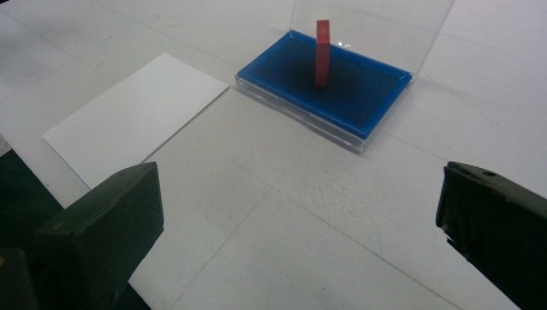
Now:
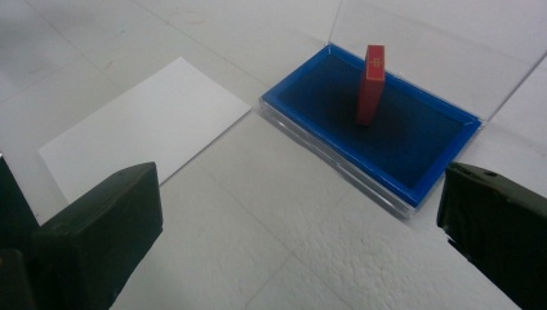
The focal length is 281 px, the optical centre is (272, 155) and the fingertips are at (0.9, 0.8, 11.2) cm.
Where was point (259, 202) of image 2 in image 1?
[241, 153]
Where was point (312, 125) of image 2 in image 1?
[281, 90]
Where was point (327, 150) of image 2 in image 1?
[294, 109]
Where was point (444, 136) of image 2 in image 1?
[384, 88]
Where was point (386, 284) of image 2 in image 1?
[347, 199]
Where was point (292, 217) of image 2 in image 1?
[269, 161]
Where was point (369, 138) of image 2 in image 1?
[326, 95]
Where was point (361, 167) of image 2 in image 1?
[322, 116]
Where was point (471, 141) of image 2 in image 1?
[406, 91]
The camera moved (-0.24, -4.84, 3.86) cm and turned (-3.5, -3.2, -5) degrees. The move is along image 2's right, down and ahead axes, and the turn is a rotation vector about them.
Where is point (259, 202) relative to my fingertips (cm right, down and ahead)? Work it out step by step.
Same point in image 1: (241, 153)
Lens distortion: small
Without the rotation = (241, 153) rotated by (3.5, 3.2, 5) degrees = (258, 134)
Parallax in y = 134 - 202 = -68 px
Pixels from centre = 134 - 155 = -21 px
Depth = (focal length * move down - pixels from centre * move ahead) / parallax = (281 * (-4.84) - (-21) * 3.86) / (-68) = (-1360.04 - (-81.06)) / (-68) = -1278.98 / (-68) = 18.8 cm
Right of the camera = (x - centre x) * depth / focal length = (259 - 272) * 18.8 / 281 = -0.9 cm
Down from the camera = (y - centre y) * depth / focal length = (202 - 155) * 18.8 / 281 = 3.1 cm
From the fingertips = (right, down, depth) - fingertips = (-0.9, 3.1, 18.8) - (0.9, 0.8, 11.2) = (-1.8, 2.3, 7.6) cm
Between the fingers? no
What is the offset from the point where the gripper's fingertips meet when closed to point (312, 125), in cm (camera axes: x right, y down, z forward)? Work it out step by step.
Same point in image 1: (281, 90)
Lens distortion: small
Without the rotation = (281, 90) rotated by (3.5, 3.2, 5) degrees = (304, 73)
Parallax in y = 73 - 125 = -52 px
Pixels from centre = 73 - 155 = -82 px
Depth = (focal length * move down - pixels from centre * move ahead) / parallax = (281 * (-4.84) - (-82) * 3.86) / (-52) = (-1360.04 - (-316.52)) / (-52) = -1043.52 / (-52) = 20.1 cm
Right of the camera = (x - centre x) * depth / focal length = (312 - 272) * 20.1 / 281 = 2.9 cm
Down from the camera = (y - centre y) * depth / focal length = (125 - 155) * 20.1 / 281 = -2.1 cm
From the fingertips = (right, down, depth) - fingertips = (2.9, -2.1, 20.1) - (0.9, 0.8, 11.2) = (2.0, -2.9, 8.9) cm
Between the fingers? no
